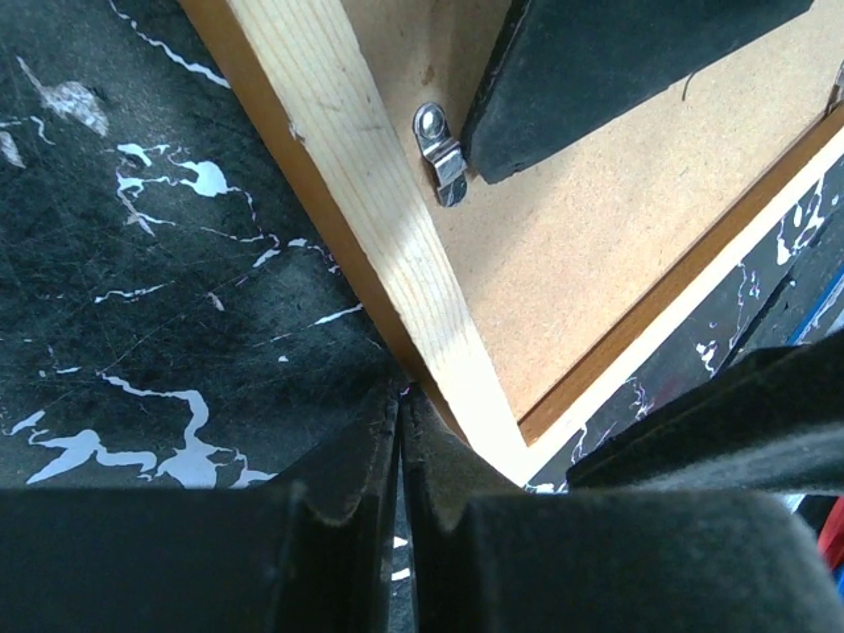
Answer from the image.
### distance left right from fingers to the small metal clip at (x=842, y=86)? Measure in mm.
Right 167mm.

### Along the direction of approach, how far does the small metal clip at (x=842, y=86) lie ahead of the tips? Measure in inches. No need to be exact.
About 5in.

